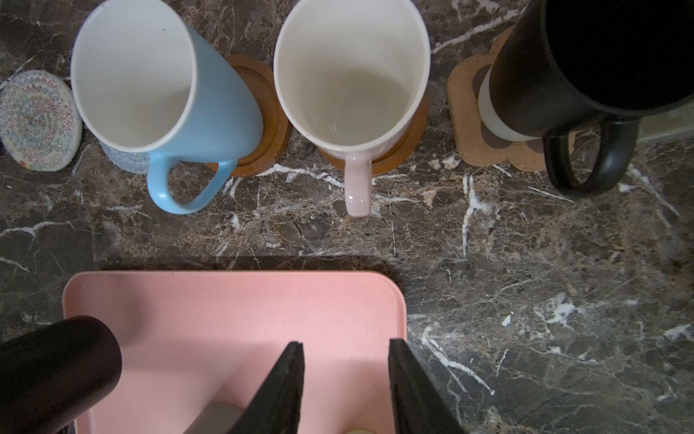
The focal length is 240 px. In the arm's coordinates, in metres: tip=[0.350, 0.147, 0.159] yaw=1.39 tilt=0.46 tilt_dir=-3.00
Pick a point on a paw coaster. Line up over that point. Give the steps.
Paw coaster: pixel (465, 112)
Where the gripper would land: (368, 264)
Gap right in the image ≈ 0.088 m
Gap up in the image ≈ 0.131 m
Image right, in the arm's axes = (cos(yaw), sin(yaw)) = (cos(1.39), sin(1.39)) = (0.180, 0.984)
Image up, in the arm's axes = (-sin(yaw), cos(yaw)) = (-0.984, 0.180)
Move = gap right × image right + gap up × image up = 0.088 × (0.180, 0.984) + 0.131 × (-0.984, 0.180) = (-0.113, 0.110) m
Goal = tip + move = (0.350, 0.147) + (-0.113, 0.110) = (0.237, 0.257) m
Length of the move = √((-0.113)² + 0.110²) = 0.158 m
Lined up before the move (within 0.02 m)? 0.158 ≥ 0.02, so no
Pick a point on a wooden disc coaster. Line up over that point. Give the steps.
Wooden disc coaster: pixel (266, 111)
Where the gripper would land: (368, 264)
Gap right in the image ≈ -0.097 m
Gap up in the image ≈ 0.141 m
Image right, in the arm's axes = (cos(yaw), sin(yaw)) = (cos(1.39), sin(1.39)) = (0.180, 0.984)
Image up, in the arm's axes = (-sin(yaw), cos(yaw)) = (-0.984, 0.180)
Move = gap right × image right + gap up × image up = -0.097 × (0.180, 0.984) + 0.141 × (-0.984, 0.180) = (-0.156, -0.070) m
Goal = tip + move = (0.350, 0.147) + (-0.156, -0.070) = (0.194, 0.077) m
Length of the move = √((-0.156)² + (-0.070)²) = 0.171 m
Lined up before the move (within 0.02 m)? 0.171 ≥ 0.02, so no
